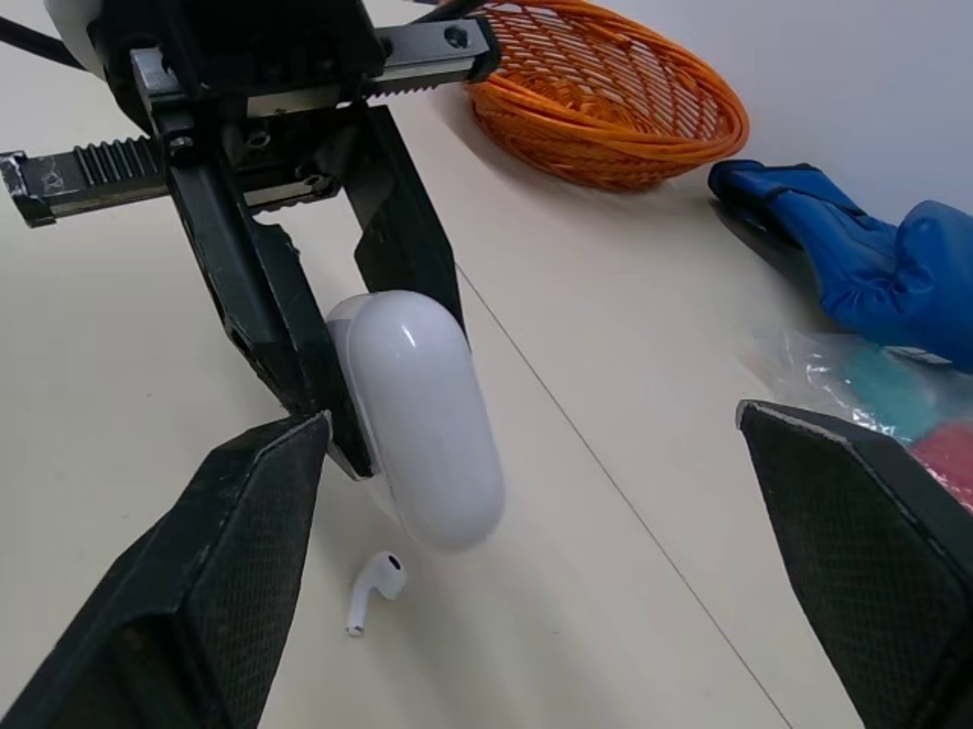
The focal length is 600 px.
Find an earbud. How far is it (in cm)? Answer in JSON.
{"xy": [383, 576], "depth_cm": 22.5}
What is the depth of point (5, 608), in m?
0.184
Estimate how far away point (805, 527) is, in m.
0.083
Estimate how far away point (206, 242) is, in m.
0.115
